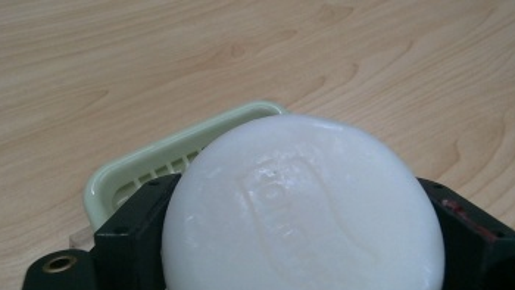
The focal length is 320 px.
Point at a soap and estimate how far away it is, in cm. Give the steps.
Pixel: (303, 236)
Edges: (164, 234), (440, 234)
Span in the image = 440 − 164 = 276 px
Physical span ≈ 6.1 cm
Distance = focal length × physical span ÷ span in the image = 320 × 6.1 ÷ 276 = 7.1 cm
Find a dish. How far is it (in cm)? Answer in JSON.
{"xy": [168, 158], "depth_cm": 17.8}
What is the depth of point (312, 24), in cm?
28.3
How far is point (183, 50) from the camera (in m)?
0.255
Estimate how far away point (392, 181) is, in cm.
7.3
